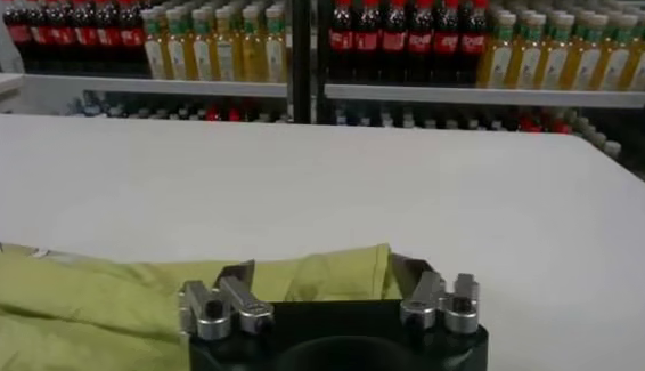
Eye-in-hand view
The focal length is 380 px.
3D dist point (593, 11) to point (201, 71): 1099 mm
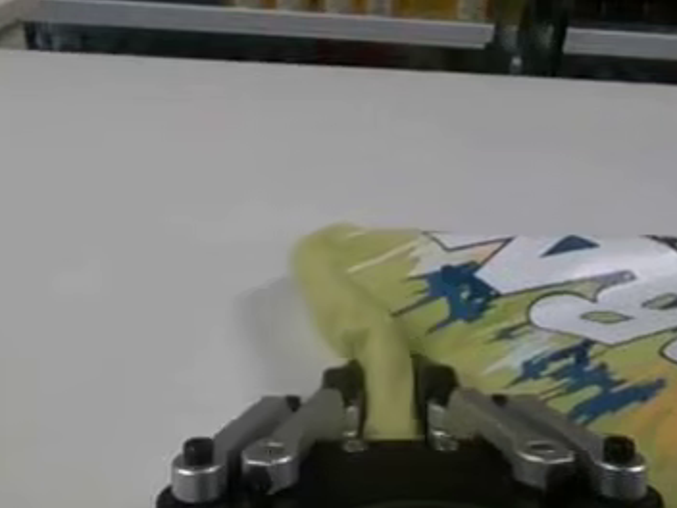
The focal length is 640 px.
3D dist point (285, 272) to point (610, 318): 142 mm
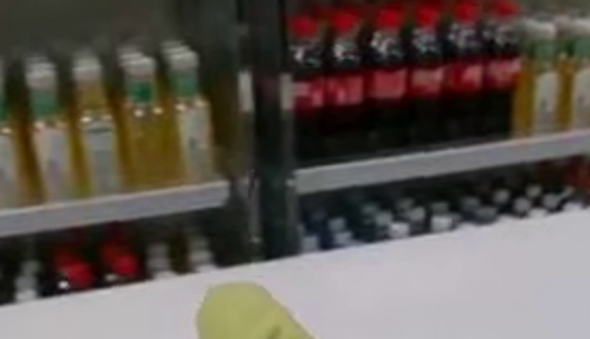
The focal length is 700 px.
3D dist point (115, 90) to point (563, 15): 802 mm
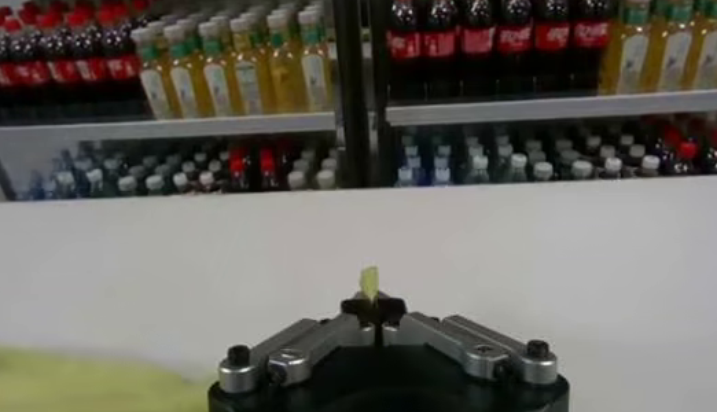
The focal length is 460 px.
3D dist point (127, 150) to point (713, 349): 1332 mm
